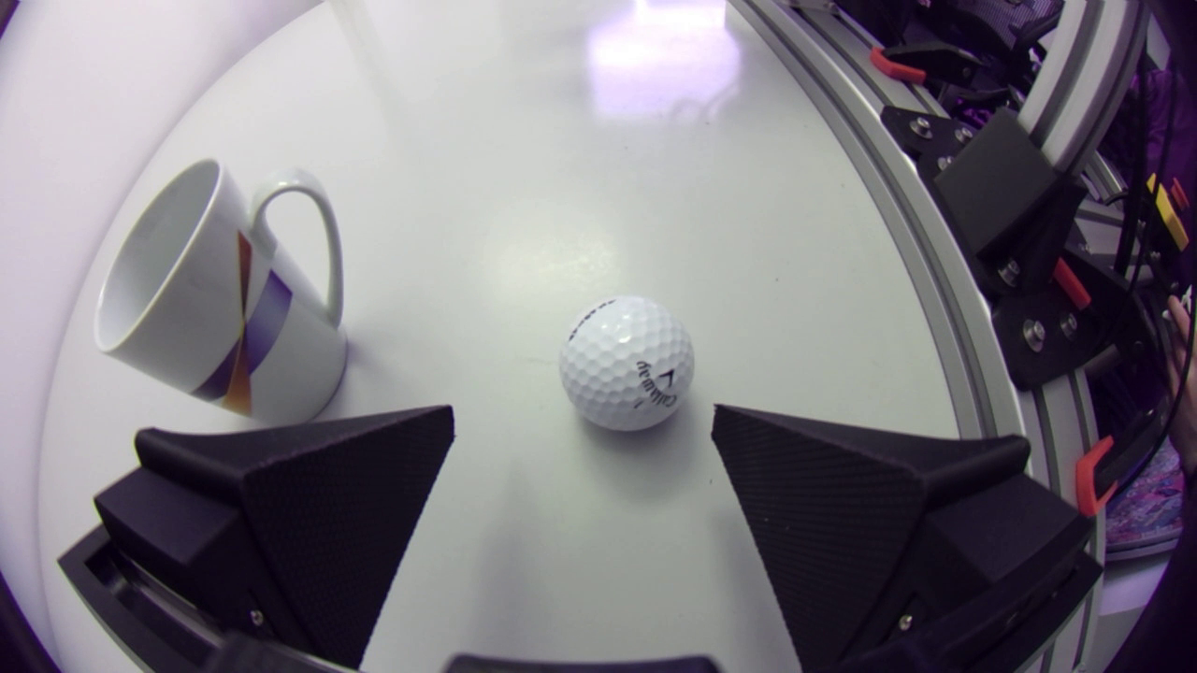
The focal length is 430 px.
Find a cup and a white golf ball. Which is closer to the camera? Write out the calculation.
Cup: at (215, 299), depth ~ 9.3 cm
White golf ball: at (627, 363), depth ~ 11.6 cm
Comparison: 9.3 < 11.6
Answer: cup
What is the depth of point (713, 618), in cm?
10.8
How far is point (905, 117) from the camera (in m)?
0.16
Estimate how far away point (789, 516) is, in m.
0.07
